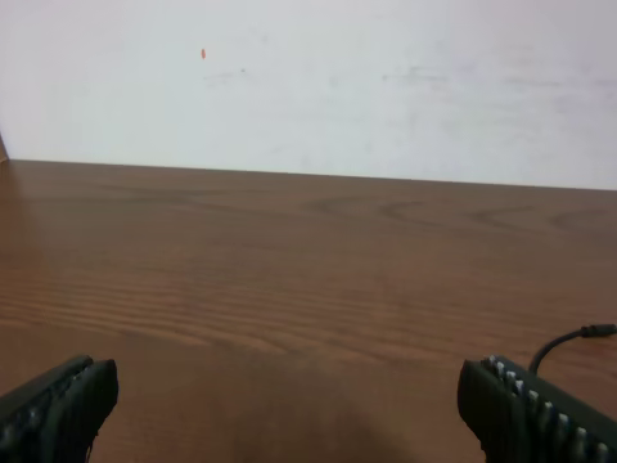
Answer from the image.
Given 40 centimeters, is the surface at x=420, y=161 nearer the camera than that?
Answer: no
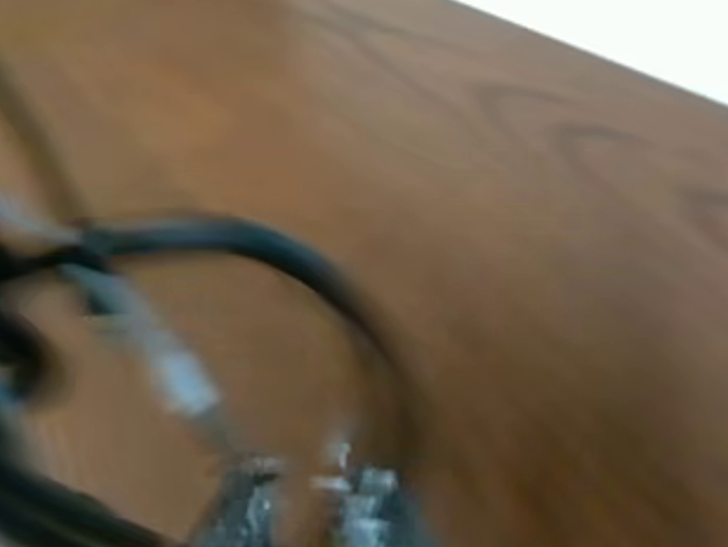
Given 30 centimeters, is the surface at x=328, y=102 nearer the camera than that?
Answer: no
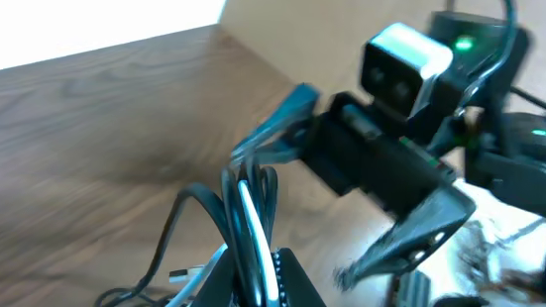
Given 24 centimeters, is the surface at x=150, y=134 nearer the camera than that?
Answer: no
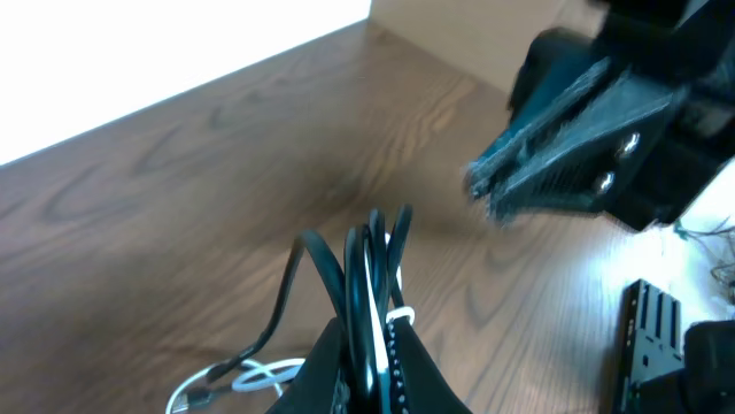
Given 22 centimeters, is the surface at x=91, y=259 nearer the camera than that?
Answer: no
